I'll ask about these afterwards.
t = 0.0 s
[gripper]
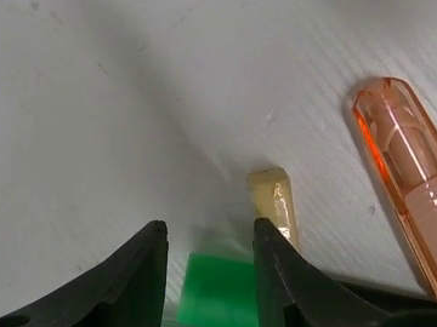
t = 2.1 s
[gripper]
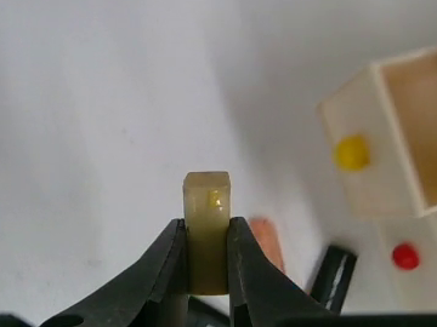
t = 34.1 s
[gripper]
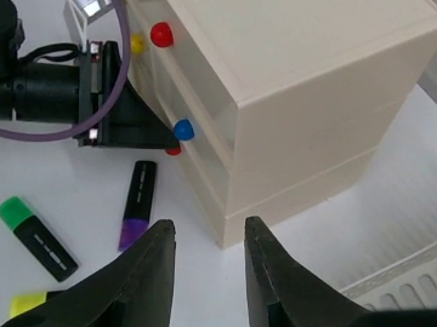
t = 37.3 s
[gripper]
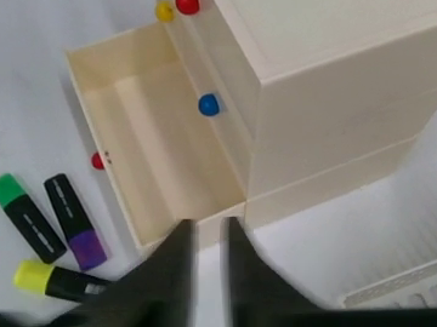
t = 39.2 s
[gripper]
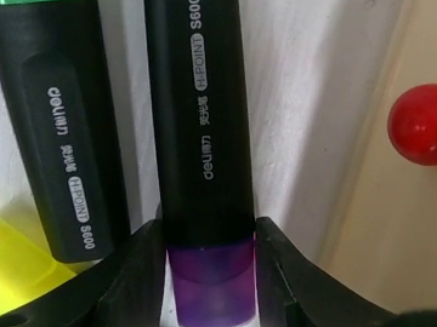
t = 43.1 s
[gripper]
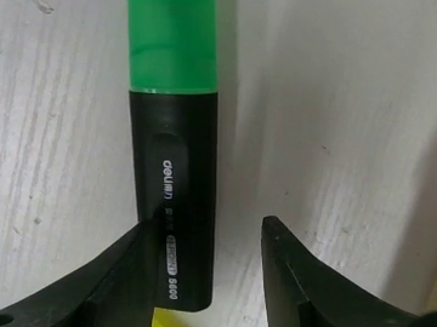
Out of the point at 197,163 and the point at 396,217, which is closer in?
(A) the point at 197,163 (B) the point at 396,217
A
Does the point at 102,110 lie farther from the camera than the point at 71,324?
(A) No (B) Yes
B
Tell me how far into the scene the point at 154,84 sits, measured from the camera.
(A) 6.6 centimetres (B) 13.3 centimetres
B
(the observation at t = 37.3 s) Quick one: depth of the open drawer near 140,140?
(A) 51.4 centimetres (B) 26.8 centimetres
A
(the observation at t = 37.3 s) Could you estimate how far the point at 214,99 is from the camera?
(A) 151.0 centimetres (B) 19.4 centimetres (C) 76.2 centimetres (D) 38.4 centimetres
D
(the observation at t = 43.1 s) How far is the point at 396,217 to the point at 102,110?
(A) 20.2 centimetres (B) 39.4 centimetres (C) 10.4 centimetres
C
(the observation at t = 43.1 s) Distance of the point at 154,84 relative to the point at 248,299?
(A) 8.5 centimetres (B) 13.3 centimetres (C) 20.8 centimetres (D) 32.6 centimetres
A
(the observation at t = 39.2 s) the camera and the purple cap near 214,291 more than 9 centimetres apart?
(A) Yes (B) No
A
